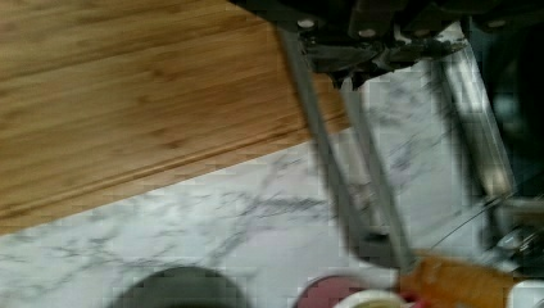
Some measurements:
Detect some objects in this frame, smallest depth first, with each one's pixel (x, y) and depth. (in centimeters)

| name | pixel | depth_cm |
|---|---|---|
| wooden cutting board | [103, 102] | 37.8 |
| wooden cutting board | [440, 281] | 39.0 |

